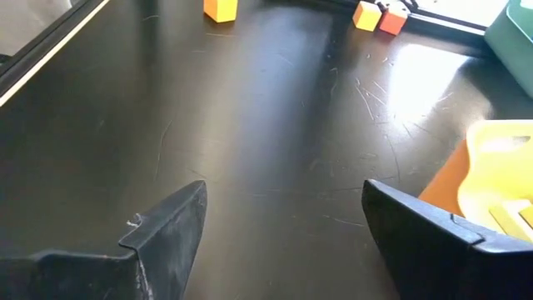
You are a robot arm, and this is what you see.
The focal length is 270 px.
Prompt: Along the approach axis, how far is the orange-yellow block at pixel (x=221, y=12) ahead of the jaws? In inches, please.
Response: 11.2in from the fingertips.

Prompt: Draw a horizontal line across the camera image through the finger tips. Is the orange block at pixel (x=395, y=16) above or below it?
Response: The orange block at pixel (x=395, y=16) appears above the finger tips in the camera image.

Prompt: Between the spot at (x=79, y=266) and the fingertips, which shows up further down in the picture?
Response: The spot at (x=79, y=266) is further down in the picture.

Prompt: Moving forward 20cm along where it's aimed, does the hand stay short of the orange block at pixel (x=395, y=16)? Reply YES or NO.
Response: YES

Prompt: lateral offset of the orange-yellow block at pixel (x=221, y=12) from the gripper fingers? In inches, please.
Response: For the orange-yellow block at pixel (x=221, y=12): 2.6in to the left.

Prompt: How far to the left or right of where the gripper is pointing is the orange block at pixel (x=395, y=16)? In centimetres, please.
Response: About 19.3cm to the right.

